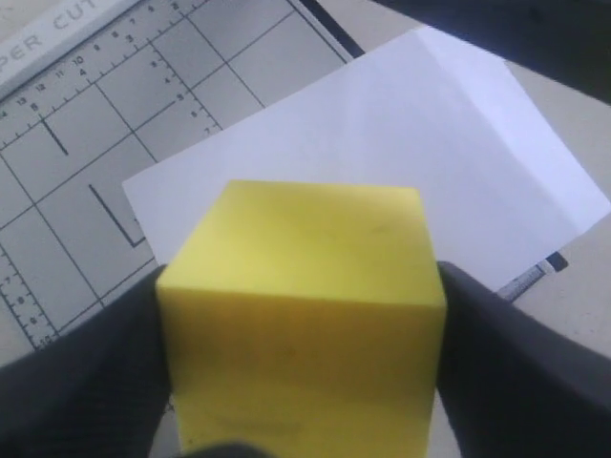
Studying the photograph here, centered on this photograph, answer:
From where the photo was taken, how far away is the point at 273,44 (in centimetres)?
20.8

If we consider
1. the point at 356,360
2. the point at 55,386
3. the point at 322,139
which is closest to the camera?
the point at 55,386

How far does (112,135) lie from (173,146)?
28 mm

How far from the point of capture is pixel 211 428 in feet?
0.374

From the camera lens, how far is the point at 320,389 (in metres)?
0.105

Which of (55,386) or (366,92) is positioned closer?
(55,386)

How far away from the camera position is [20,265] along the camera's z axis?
192 millimetres

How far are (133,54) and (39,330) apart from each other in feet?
0.409

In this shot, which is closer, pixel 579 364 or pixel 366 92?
pixel 579 364

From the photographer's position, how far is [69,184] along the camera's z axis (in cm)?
19.9

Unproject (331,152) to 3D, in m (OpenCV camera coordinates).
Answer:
(0.014, -0.024, 0.193)

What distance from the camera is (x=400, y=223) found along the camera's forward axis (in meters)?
0.123

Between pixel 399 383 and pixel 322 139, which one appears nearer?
pixel 399 383

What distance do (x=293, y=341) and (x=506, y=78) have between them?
0.544 ft

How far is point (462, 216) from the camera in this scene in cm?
18.5

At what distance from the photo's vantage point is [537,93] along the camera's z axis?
0.234 metres

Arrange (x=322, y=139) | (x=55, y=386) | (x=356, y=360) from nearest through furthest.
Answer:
(x=55, y=386), (x=356, y=360), (x=322, y=139)

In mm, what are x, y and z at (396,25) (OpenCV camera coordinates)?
(45, -85, 214)

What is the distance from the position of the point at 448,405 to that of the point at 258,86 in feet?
0.488

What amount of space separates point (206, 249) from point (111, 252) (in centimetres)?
9.5

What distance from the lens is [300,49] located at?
20.6cm

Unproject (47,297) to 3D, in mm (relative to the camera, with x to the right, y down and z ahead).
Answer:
(-102, 36, 188)

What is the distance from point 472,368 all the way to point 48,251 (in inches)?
6.76
